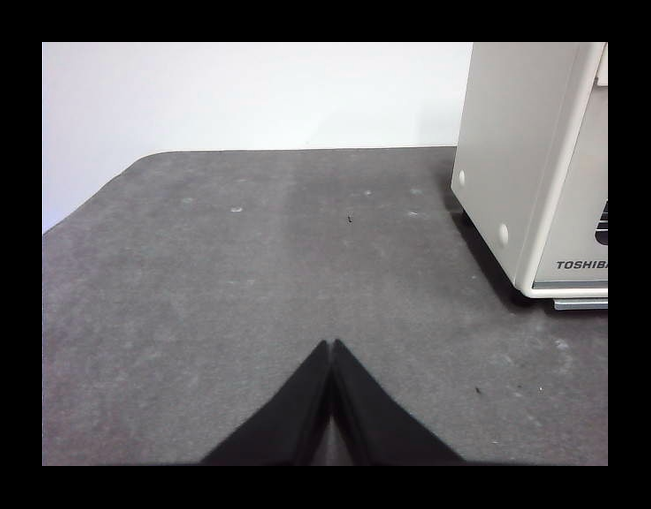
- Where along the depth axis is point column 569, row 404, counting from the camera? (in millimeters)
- 254 mm
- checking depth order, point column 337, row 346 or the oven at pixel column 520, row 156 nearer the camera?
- point column 337, row 346
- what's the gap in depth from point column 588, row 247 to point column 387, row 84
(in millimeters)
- 379 mm
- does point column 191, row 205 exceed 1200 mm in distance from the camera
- no
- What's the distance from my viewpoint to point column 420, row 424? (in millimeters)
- 72 mm
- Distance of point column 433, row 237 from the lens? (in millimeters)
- 441 mm
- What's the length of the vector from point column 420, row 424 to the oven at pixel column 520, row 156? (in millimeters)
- 278 mm
